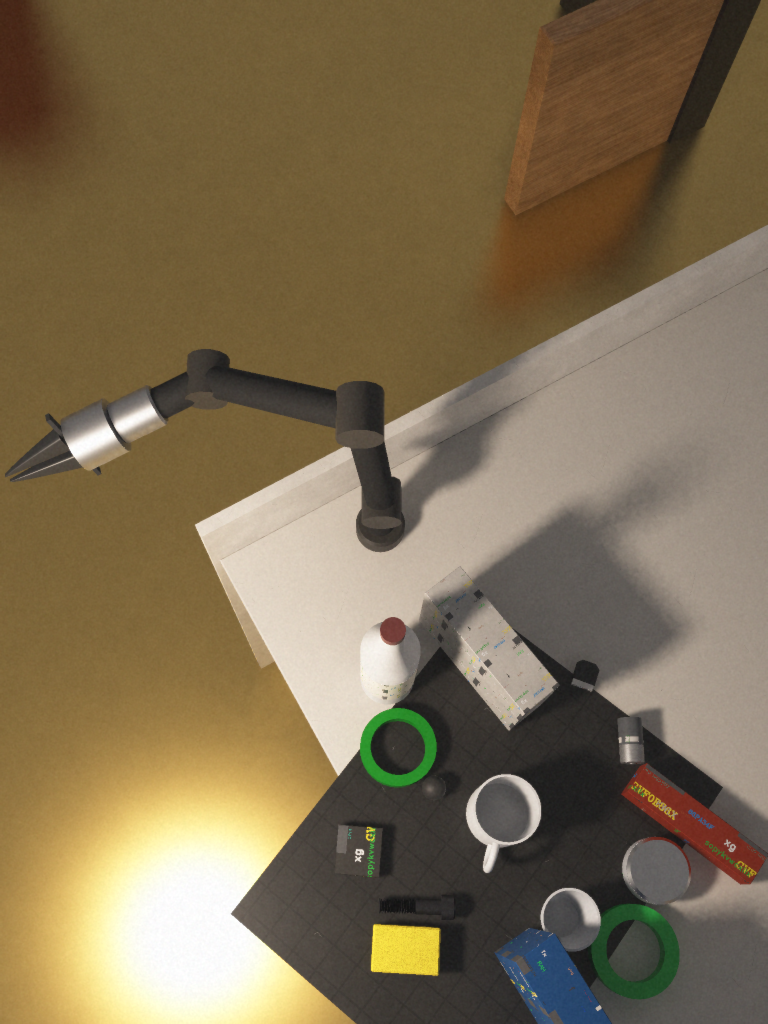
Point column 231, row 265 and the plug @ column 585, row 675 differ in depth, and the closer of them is the plug @ column 585, row 675.
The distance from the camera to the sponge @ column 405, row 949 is 1.39 meters.
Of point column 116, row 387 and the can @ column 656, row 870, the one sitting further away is point column 116, row 387.
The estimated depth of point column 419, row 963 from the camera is 1.38 meters.
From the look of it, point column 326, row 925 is 1.43 meters from the camera.
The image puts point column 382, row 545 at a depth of 1.57 meters.
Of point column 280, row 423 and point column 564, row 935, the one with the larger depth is point column 280, row 423.
